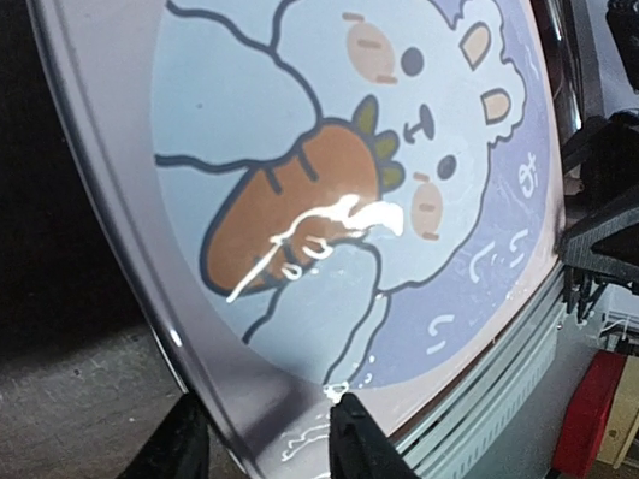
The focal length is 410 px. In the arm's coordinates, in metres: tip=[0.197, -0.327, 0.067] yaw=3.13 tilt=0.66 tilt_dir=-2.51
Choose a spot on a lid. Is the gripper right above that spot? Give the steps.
Lid: pixel (301, 87)
Going straight down, the gripper lands at: (270, 412)
Error right in the image ≈ 0.003 m
Error up in the image ≈ 0.077 m
Image right, in the arm's axes = (cos(yaw), sin(yaw)) = (cos(3.13), sin(3.13)) = (-1.000, 0.012)
Image up, in the arm's axes = (-sin(yaw), cos(yaw)) = (-0.012, -1.000)
Move = error right × image right + error up × image up = 0.003 × (-1.000, 0.012) + 0.077 × (-0.012, -1.000) = (-0.004, -0.077) m
New position = tip + move = (0.197, -0.327) + (-0.004, -0.077) = (0.193, -0.404) m
Length of the move = √((-0.004)² + (-0.077)²) = 0.077 m
Lined up (within 0.02 m)? 0.077 ≥ 0.02, so no
